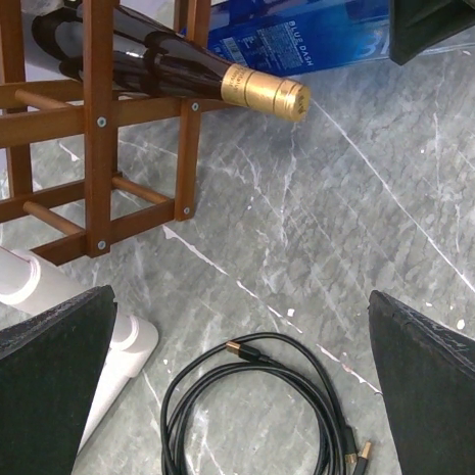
Seen from the camera, is the motion left or right when the hand shifts sideways from where the gold cap located at (257,91) is to where the bottle located at (164,66) is?
(A) left
(B) right
(A) left
If the gripper moved sideways into the bottle located at (164,66), which side of the gripper, right or left, would trail behind the contact, as the camera sees it?
(A) left
(B) right
(B) right
